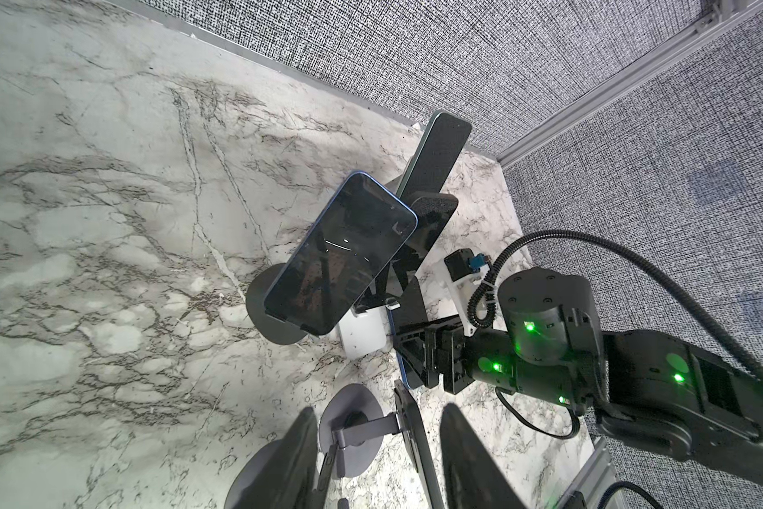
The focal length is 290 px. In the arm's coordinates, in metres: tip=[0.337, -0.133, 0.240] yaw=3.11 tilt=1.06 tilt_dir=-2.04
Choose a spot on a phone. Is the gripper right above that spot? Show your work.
Phone: pixel (364, 225)
Where the gripper would land: (219, 413)
Error right in the image ≈ 0.053 m
Error up in the image ≈ 0.130 m
Image right, in the arm's axes = (cos(yaw), sin(yaw)) = (cos(3.11), sin(3.11)) = (-1.000, 0.032)
Image up, in the arm's axes = (-sin(yaw), cos(yaw)) = (-0.032, -1.000)
Move = error right × image right + error up × image up = 0.053 × (-1.000, 0.032) + 0.130 × (-0.032, -1.000) = (-0.057, -0.128) m
Goal = tip + move = (0.337, -0.133) + (-0.057, -0.128) = (0.280, -0.261) m
Length of the move = √((-0.057)² + (-0.128)²) = 0.140 m
Lined up (within 0.02 m)? 0.140 ≥ 0.02, so no
